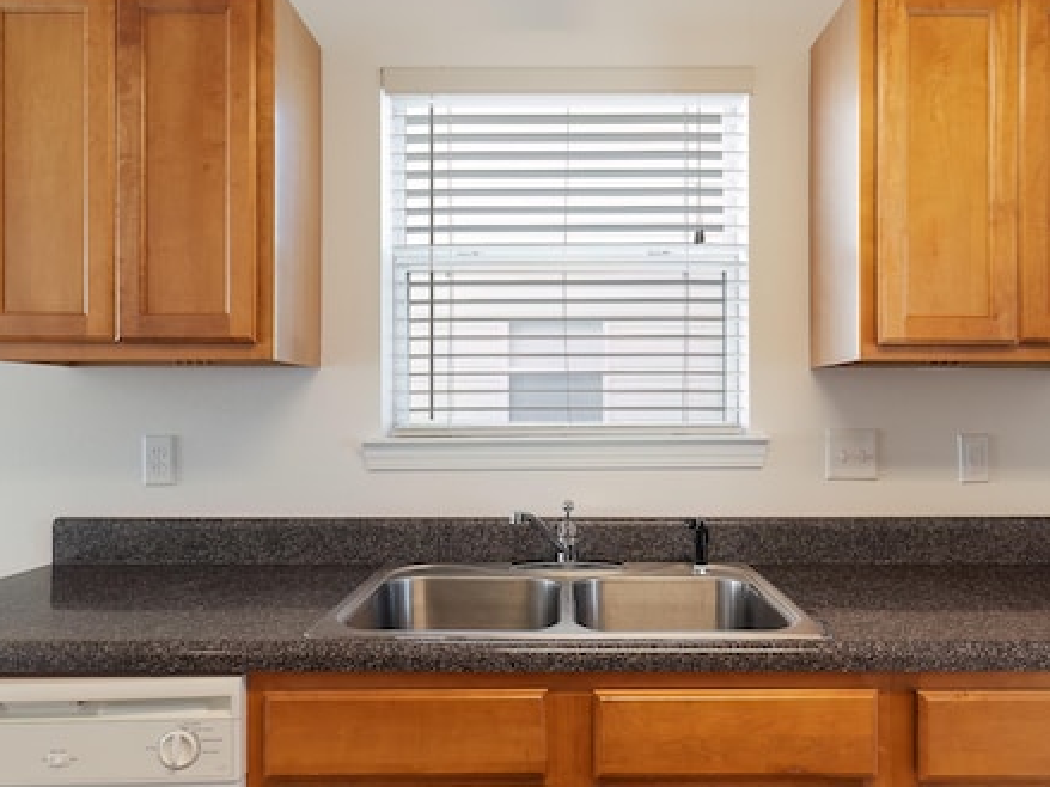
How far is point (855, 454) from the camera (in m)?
2.07
